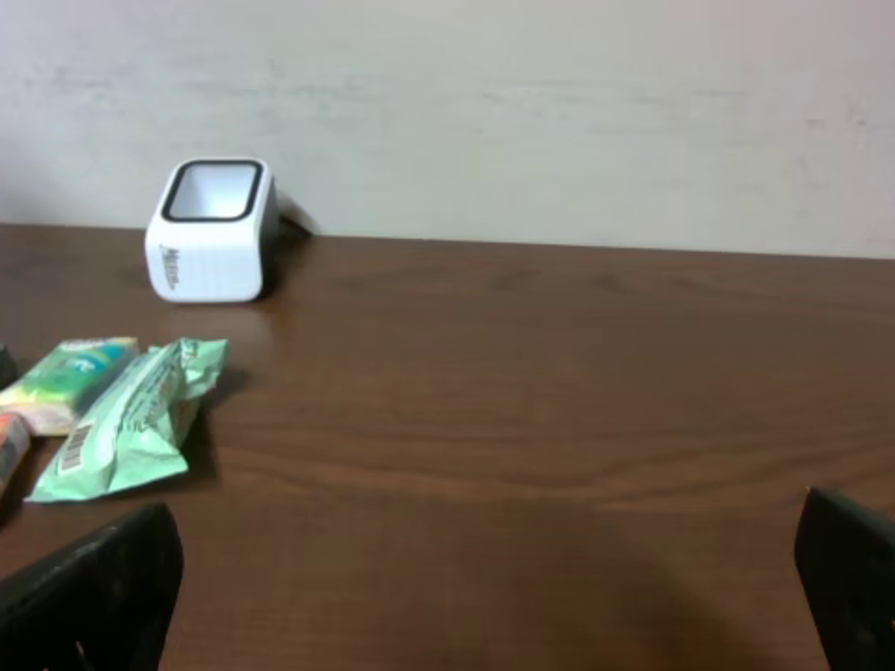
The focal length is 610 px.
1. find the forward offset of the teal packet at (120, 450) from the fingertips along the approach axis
174 mm.
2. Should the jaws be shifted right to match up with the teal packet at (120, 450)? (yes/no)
no
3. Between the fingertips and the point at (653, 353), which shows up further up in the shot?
The point at (653, 353).
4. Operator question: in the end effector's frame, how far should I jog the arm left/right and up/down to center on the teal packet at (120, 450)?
Left: 178 mm; down: 105 mm.
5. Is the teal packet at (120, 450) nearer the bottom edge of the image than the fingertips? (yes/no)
No.
